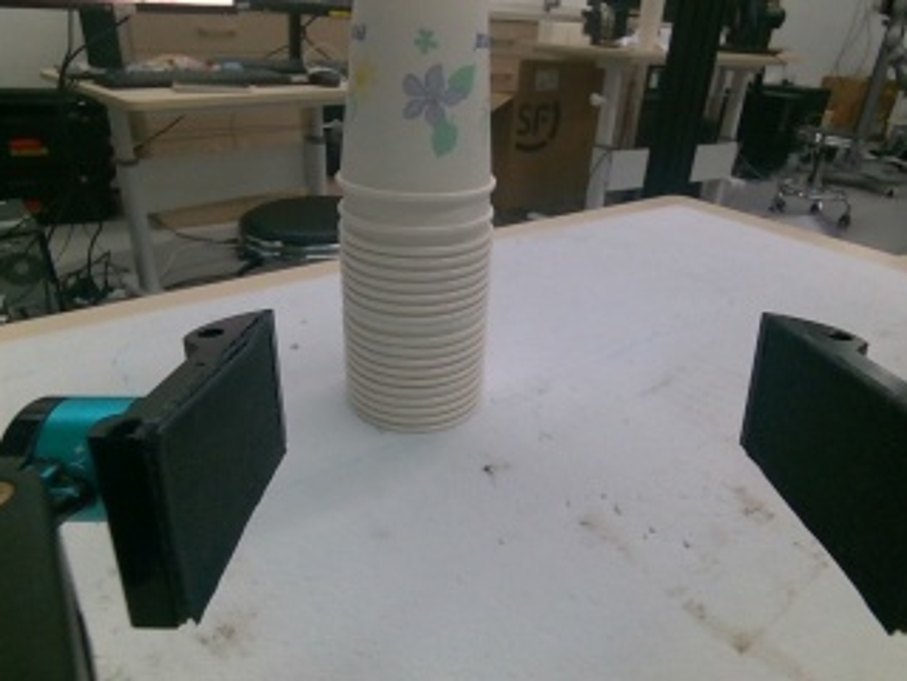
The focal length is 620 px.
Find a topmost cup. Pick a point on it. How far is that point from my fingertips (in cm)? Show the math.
Where the fingertips would meet: pixel (516, 374), depth ≈ 11.2 cm
Topmost cup: pixel (420, 131), depth ≈ 24.1 cm
Forward = object depth − fingertip depth = 24.1 − 11.2 = 12.9 cm
Right of the fingertips ≈ -2.5 cm
Down from the fingertips ≈ -8.7 cm
Total distance = √(forward² + right² + down²) = √(12.9² + (-2.5)² + (-8.7)²) = 15.8 cm
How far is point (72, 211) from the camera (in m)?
2.401
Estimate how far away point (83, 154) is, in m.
2.330
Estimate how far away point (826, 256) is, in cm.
58.3
